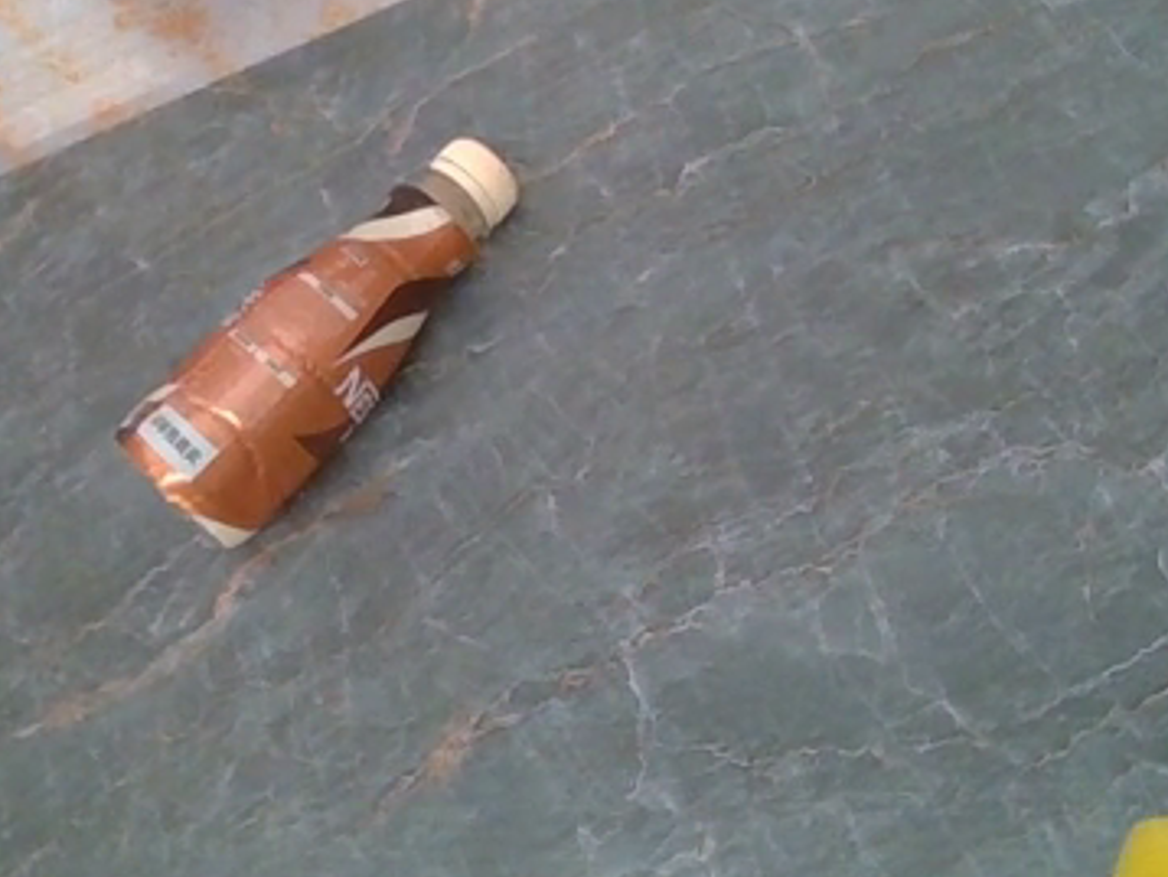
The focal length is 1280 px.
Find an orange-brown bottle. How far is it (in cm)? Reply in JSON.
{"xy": [308, 363], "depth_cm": 41.8}
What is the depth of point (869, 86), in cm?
41.4
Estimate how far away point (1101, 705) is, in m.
0.294
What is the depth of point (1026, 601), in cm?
31.4
